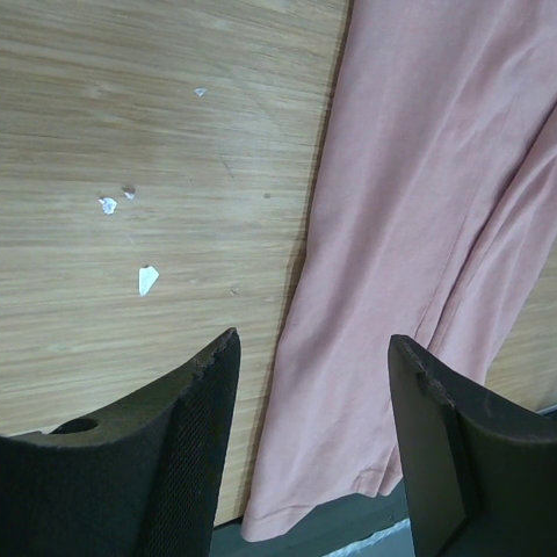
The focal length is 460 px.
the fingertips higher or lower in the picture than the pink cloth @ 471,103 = lower
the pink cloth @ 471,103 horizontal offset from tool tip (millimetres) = 87 right
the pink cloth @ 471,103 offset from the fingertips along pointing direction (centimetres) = 16.1
